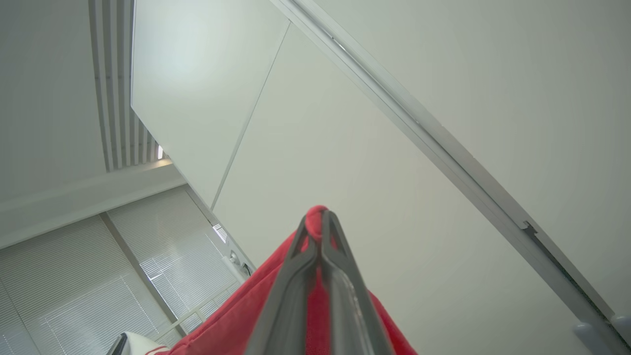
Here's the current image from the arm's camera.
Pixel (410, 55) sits 0.53 m from the camera.
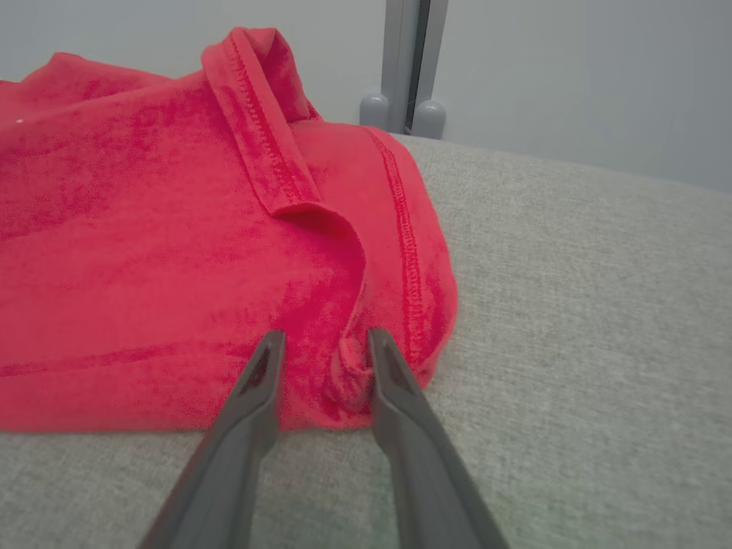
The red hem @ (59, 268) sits 0.13 m from the camera.
